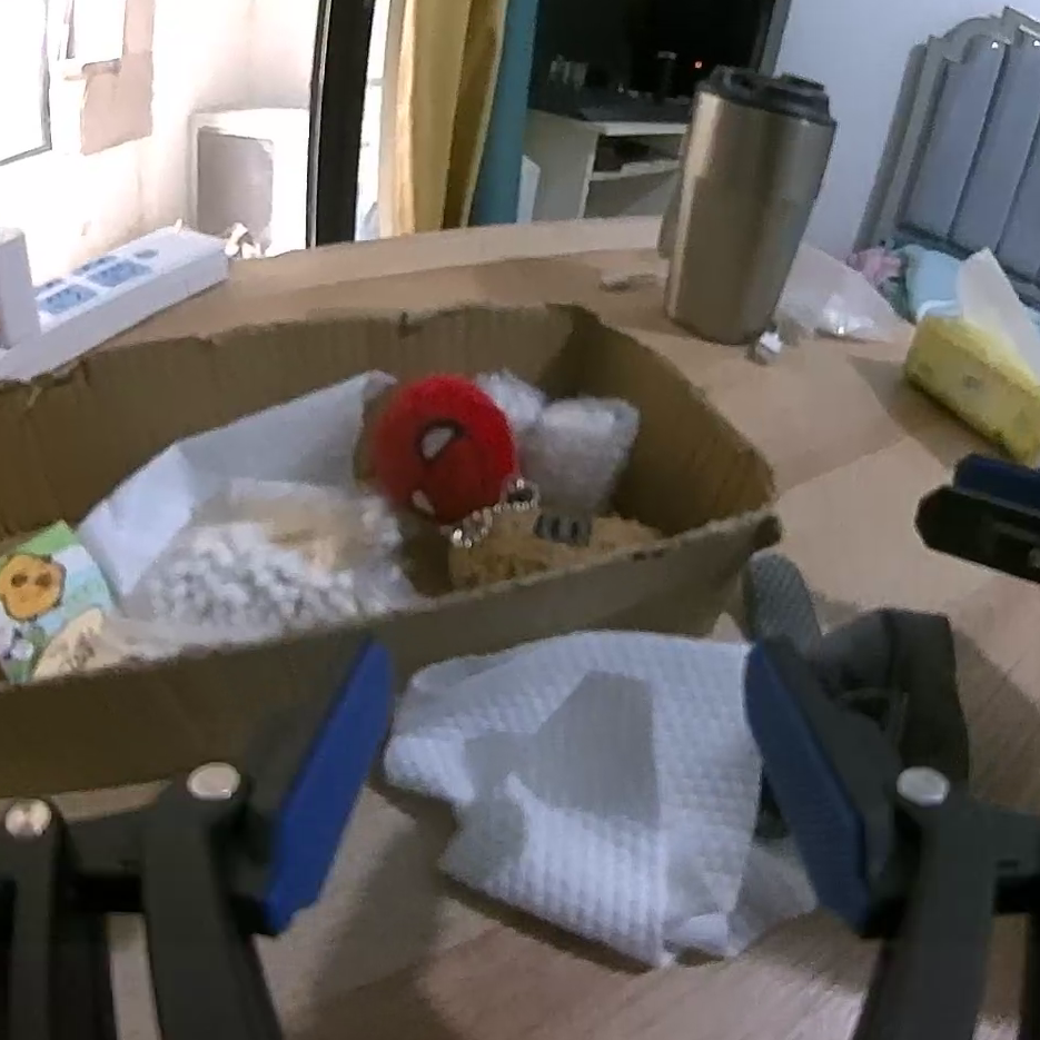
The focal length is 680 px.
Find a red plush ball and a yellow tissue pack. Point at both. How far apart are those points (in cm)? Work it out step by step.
Red plush ball: at (445, 449), depth ≈ 20.7 cm
Yellow tissue pack: at (977, 374), depth ≈ 36.7 cm
Difference in the image plane ≈ 30.1 cm
Depth difference = 36.7 − 20.7 = 16.0 cm
Total distance = √(difference in the image plane² + depth difference²) = √(30.1² + 16.0²) = 34.1 cm
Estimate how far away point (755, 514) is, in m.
0.18
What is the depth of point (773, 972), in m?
0.14
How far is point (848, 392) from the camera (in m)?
0.39
